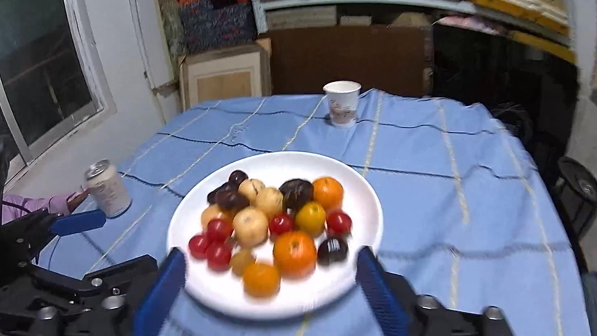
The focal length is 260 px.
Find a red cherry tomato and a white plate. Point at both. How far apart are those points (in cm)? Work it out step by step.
Red cherry tomato: at (218, 230), depth ≈ 28.0 cm
White plate: at (206, 284), depth ≈ 25.5 cm
Difference across the image ≈ 5.8 cm
Depth difference = 28.0 - 25.5 = 2.5 cm
Distance = sqrt(difference across the image^2 + depth difference^2) = sqrt(5.8^2 + 2.5^2) = 6.3 cm
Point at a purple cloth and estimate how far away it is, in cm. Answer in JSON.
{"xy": [56, 203], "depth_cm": 61.9}
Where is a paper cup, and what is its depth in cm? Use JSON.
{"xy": [343, 92], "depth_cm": 46.2}
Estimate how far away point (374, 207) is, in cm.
28.2
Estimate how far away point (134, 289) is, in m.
0.078
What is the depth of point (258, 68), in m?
1.336
